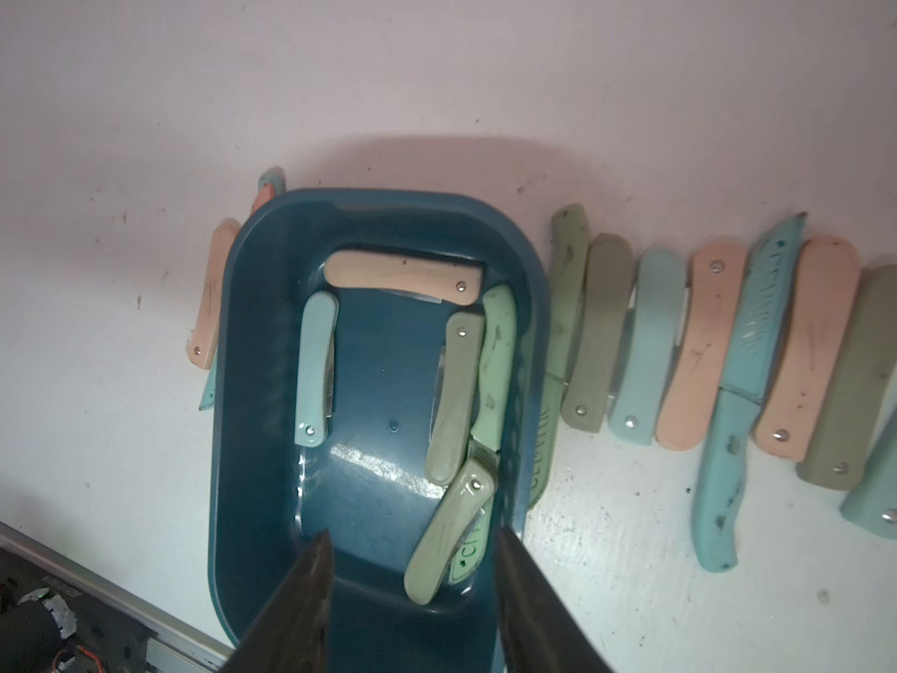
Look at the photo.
In the wrist camera image, what side-to-side and up-down translation aligns the tool tip with the knife near (766,288)?
Options: 16.9 cm to the left and 2.4 cm down | 16.9 cm to the right and 2.4 cm up | 16.9 cm to the right and 2.4 cm down | 16.9 cm to the left and 2.4 cm up
Answer: 16.9 cm to the right and 2.4 cm up
How far should I advance the hand so its fingertips are level with the knife near (766,288)?
Options: 3.0 cm | 11.6 cm | 5.9 cm
Answer: 11.6 cm
